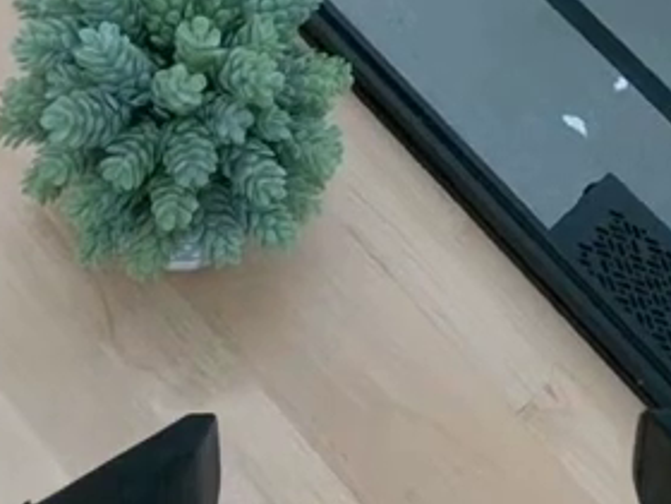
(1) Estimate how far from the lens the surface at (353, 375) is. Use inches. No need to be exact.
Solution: 16 inches.
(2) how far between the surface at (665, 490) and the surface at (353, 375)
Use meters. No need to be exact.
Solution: Straight line: 0.32 meters.
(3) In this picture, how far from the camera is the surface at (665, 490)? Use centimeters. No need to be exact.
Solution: It's about 9 centimeters away.
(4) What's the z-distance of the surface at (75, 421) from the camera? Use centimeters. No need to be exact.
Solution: Maybe 37 centimeters.
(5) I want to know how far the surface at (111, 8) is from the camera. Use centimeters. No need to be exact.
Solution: Somewhere near 32 centimeters.
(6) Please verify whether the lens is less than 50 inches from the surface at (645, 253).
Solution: yes
